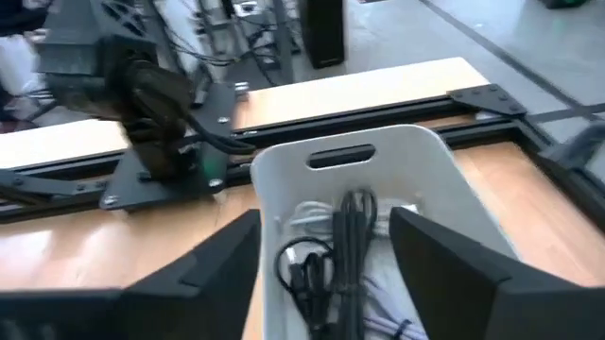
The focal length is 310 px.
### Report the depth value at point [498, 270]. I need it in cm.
approx. 6.3 centimetres

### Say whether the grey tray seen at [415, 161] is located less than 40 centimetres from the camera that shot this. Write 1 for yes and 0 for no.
1

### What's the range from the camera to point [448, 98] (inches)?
approx. 13.9 inches

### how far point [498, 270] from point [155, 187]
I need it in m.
approx. 0.305 metres

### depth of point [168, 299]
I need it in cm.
approx. 4.3 centimetres

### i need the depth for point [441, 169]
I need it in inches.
approx. 8.5 inches

